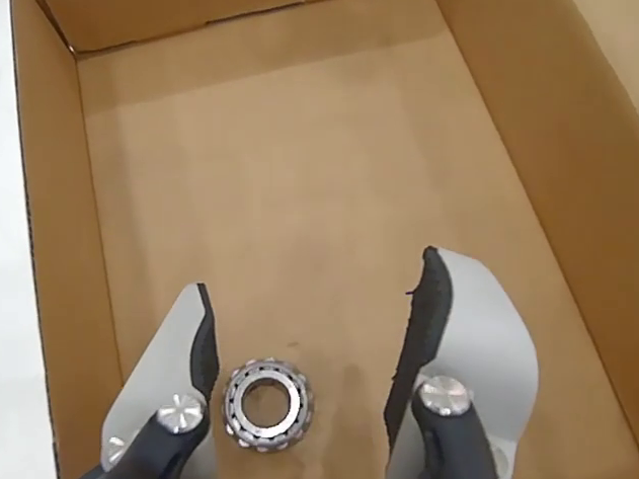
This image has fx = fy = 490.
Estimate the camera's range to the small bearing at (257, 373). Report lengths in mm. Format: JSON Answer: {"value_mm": 190}
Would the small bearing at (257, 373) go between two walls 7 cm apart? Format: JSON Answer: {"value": true}
